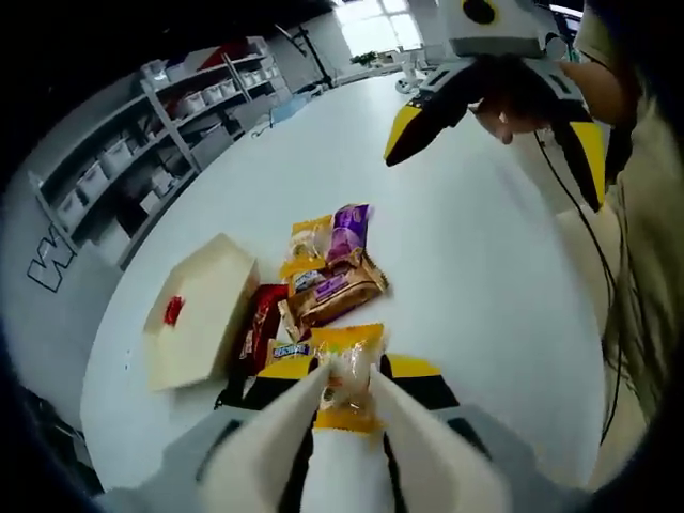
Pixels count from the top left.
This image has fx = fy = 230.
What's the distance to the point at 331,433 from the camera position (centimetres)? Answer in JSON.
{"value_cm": 11.2}

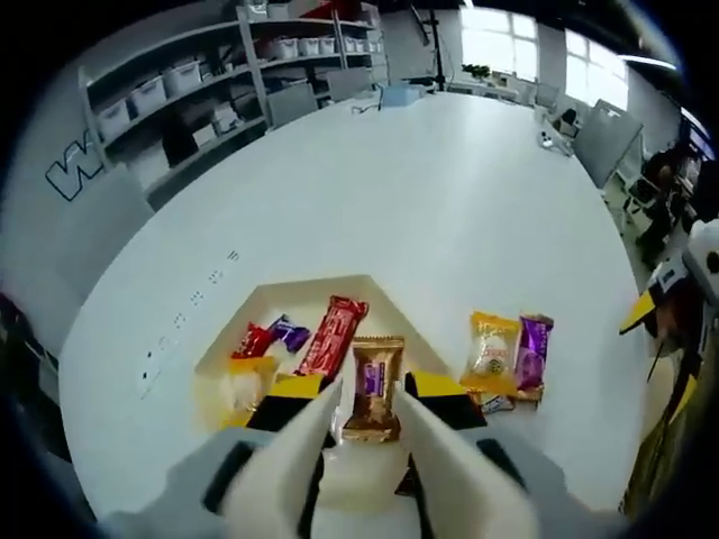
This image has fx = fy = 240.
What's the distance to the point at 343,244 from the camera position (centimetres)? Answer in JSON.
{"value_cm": 29.1}

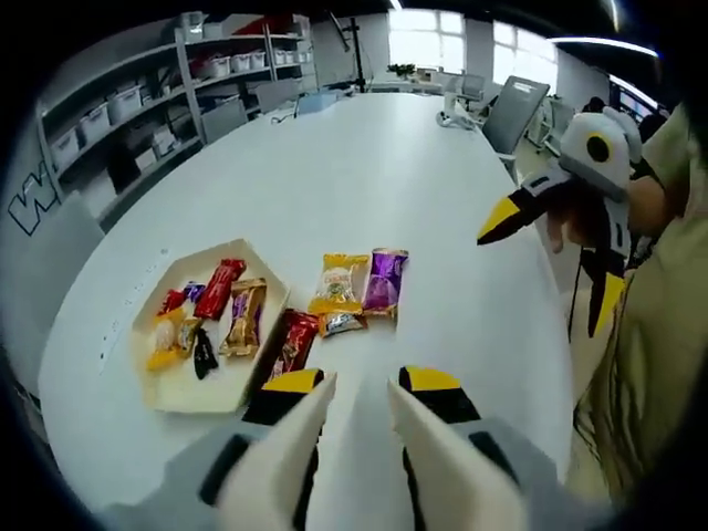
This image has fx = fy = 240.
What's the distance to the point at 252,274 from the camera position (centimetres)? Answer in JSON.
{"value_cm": 24.1}

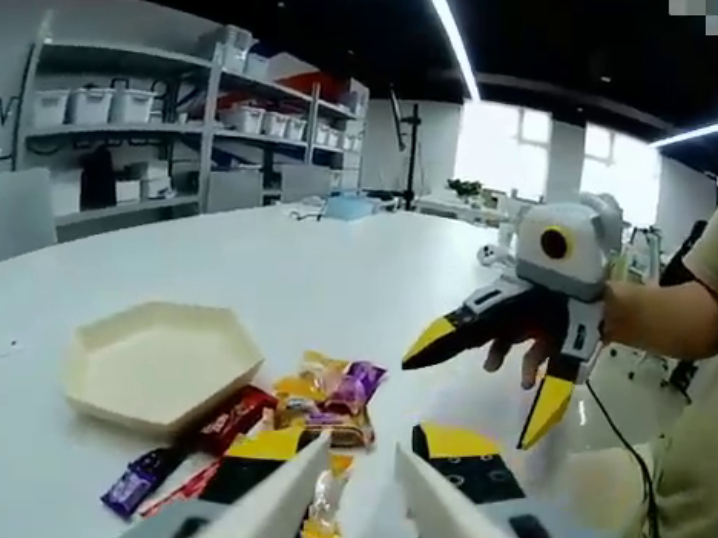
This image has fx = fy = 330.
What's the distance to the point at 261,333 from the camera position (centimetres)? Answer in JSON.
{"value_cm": 37.4}

